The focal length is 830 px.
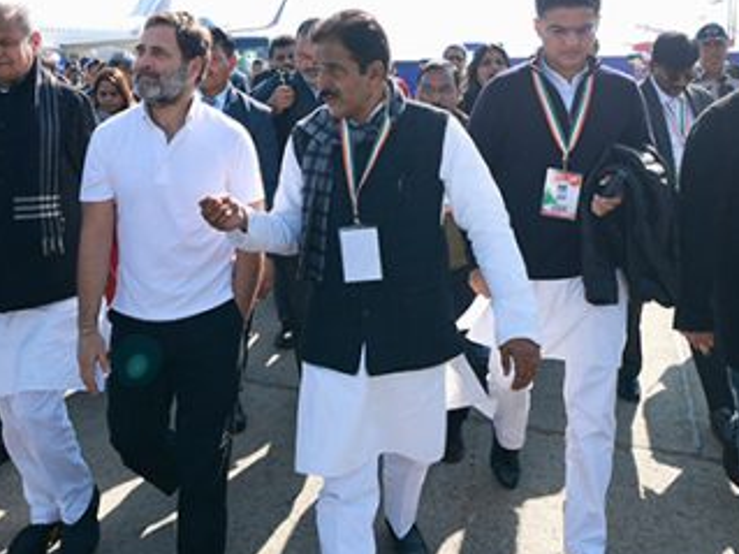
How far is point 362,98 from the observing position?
2560 millimetres

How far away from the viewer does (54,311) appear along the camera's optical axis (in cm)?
334

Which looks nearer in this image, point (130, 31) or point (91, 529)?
point (91, 529)

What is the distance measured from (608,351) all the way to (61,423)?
2177 millimetres

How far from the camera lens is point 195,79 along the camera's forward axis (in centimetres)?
290

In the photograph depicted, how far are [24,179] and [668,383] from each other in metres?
4.05

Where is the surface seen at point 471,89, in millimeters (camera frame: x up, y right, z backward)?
(1897, 1014, -8349)

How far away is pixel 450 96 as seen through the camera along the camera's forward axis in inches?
250

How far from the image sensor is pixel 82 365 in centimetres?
293

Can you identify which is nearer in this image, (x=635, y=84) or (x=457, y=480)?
(x=635, y=84)

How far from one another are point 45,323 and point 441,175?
69.2 inches

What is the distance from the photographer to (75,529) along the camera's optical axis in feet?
11.1

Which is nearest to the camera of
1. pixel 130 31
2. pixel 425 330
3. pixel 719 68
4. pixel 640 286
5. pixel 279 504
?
pixel 425 330

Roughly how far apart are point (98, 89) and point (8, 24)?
8.63 ft

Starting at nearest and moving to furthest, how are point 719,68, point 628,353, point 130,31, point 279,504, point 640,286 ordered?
point 640,286, point 279,504, point 628,353, point 719,68, point 130,31

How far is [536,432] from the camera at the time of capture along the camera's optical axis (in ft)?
15.3

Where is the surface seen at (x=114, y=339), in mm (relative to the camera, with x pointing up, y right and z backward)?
(-223, -924, -2975)

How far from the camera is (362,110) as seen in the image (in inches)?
102

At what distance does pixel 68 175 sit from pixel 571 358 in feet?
6.99

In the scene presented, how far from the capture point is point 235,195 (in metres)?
2.93

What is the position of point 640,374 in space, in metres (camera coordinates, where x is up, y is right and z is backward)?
(-0.62, 1.74, -5.58)

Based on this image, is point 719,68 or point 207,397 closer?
point 207,397

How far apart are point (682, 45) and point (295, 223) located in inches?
140
